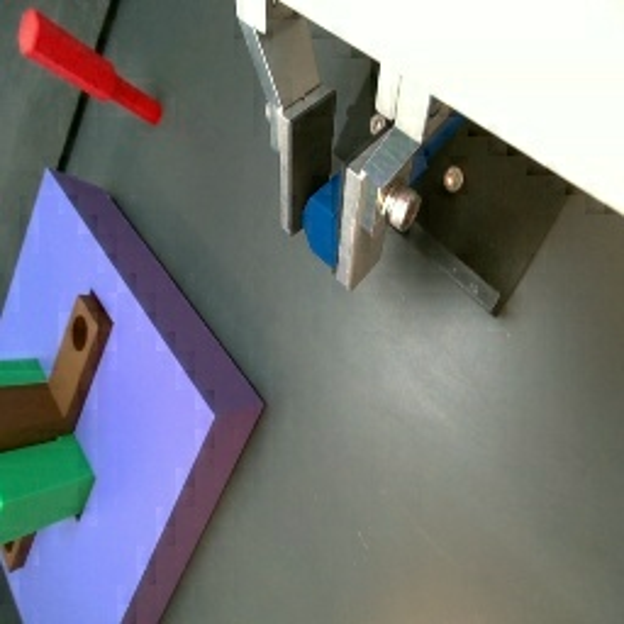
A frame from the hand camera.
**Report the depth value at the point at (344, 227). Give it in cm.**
About 12.5 centimeters

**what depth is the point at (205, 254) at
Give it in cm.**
About 29.5 centimeters

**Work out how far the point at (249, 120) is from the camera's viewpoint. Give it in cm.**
About 28.0 centimeters

